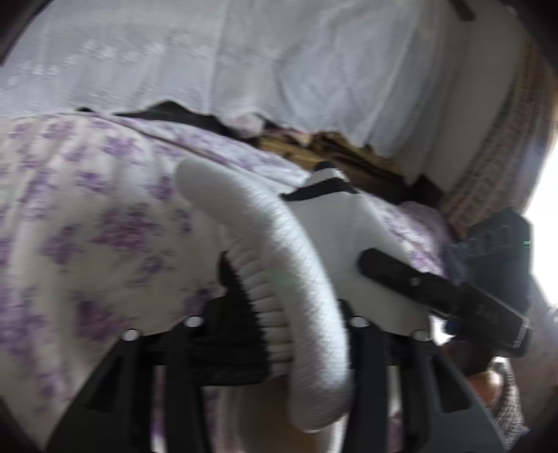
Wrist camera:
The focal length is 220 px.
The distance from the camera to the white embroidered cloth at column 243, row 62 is 0.38 m.
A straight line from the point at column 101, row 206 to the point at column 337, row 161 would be 0.62 m long.
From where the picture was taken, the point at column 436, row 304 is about 0.10 m away.
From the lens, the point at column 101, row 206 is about 0.17 m away.
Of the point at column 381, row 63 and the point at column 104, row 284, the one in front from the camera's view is the point at column 104, row 284.
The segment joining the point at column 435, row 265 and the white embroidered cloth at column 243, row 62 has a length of 0.68 m.
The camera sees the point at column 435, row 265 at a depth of 0.43 m.
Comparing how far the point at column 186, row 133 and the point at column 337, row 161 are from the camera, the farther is the point at column 337, row 161.
